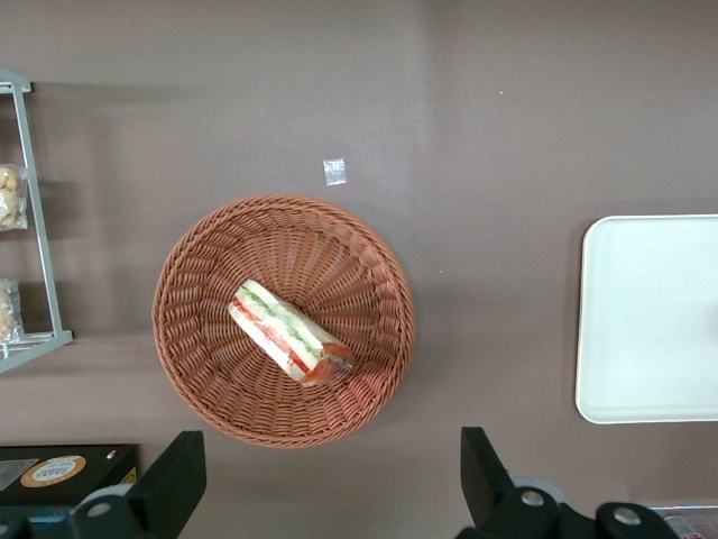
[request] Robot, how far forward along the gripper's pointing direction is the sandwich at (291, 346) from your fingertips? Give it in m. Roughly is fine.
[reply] About 0.27 m, forward only.
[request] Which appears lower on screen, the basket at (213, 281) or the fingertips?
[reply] The fingertips are lower in the photo.
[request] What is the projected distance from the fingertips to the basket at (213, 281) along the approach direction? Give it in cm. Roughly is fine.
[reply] About 36 cm, forward only.
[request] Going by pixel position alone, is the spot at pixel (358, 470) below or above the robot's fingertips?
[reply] The spot at pixel (358, 470) appears below the robot's fingertips in the image.
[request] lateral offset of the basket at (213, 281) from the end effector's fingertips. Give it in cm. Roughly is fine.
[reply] Maybe 17 cm left.
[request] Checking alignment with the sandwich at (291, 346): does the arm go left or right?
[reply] Left, as far as I can tell.
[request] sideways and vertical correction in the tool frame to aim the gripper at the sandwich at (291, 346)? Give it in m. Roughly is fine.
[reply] The gripper should go 0.06 m left and 0.06 m down.
